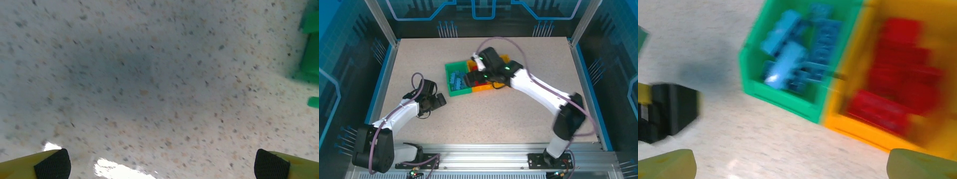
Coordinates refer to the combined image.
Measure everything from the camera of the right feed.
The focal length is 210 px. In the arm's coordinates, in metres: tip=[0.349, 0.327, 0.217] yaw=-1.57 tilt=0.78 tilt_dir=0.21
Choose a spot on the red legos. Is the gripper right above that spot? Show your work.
Red legos: pixel (899, 75)
Where the gripper would land: (821, 151)
Offset right in the image ≈ 0.102 m
Offset up in the image ≈ 0.089 m
Image right, in the arm's axes = (cos(yaw), sin(yaw)) = (cos(-1.57), sin(-1.57)) = (0.001, -1.000)
Image up, in the arm's axes = (-sin(yaw), cos(yaw)) = (1.000, 0.001)
Move = offset right × image right + offset up × image up = 0.102 × (0.001, -1.000) + 0.089 × (1.000, 0.001) = (0.089, -0.102) m
Goal = tip + move = (0.349, 0.327) + (0.089, -0.102) = (0.438, 0.225) m
Distance to move = √(0.089² + (-0.102)²) = 0.135 m
Lined up (within 0.02 m)? 0.135 ≥ 0.02, so no
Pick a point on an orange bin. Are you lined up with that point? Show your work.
Orange bin: pixel (867, 130)
Where the gripper would land: (821, 151)
Offset right in the image ≈ 0.056 m
Offset up in the image ≈ 0.023 m
Image right, in the arm's axes = (cos(yaw), sin(yaw)) = (cos(-1.57), sin(-1.57)) = (0.001, -1.000)
Image up, in the arm's axes = (-sin(yaw), cos(yaw)) = (1.000, 0.001)
Move = offset right × image right + offset up × image up = 0.056 × (0.001, -1.000) + 0.023 × (1.000, 0.001) = (0.023, -0.056) m
Goal = tip + move = (0.349, 0.327) + (0.023, -0.056) = (0.372, 0.271) m
Distance to move = √(0.023² + (-0.056)²) = 0.061 m
Lined up (within 0.02 m)? 0.061 ≥ 0.02, so no
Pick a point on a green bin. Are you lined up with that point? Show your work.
Green bin: pixel (777, 95)
Where the gripper would land: (821, 151)
Offset right in the image ≈ -0.052 m
Offset up in the image ≈ 0.072 m
Image right, in the arm's axes = (cos(yaw), sin(yaw)) = (cos(-1.57), sin(-1.57)) = (0.001, -1.000)
Image up, in the arm's axes = (-sin(yaw), cos(yaw)) = (1.000, 0.001)
Move = offset right × image right + offset up × image up = -0.052 × (0.001, -1.000) + 0.072 × (1.000, 0.001) = (0.072, 0.052) m
Goal = tip + move = (0.349, 0.327) + (0.072, 0.052) = (0.421, 0.379) m
Distance to move = √(0.072² + 0.052²) = 0.089 m
Lined up (within 0.02 m)? 0.089 ≥ 0.02, so no
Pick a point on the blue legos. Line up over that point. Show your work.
Blue legos: pixel (795, 56)
Where the gripper would land: (821, 151)
Offset right in the image ≈ -0.023 m
Offset up in the image ≈ 0.117 m
Image right, in the arm's axes = (cos(yaw), sin(yaw)) = (cos(-1.57), sin(-1.57)) = (0.001, -1.000)
Image up, in the arm's axes = (-sin(yaw), cos(yaw)) = (1.000, 0.001)
Move = offset right × image right + offset up × image up = -0.023 × (0.001, -1.000) + 0.117 × (1.000, 0.001) = (0.117, 0.023) m
Goal = tip + move = (0.349, 0.327) + (0.117, 0.023) = (0.466, 0.350) m
Distance to move = √(0.117² + 0.023²) = 0.119 m
Already lined up (within 0.02 m)? 0.119 ≥ 0.02, so no
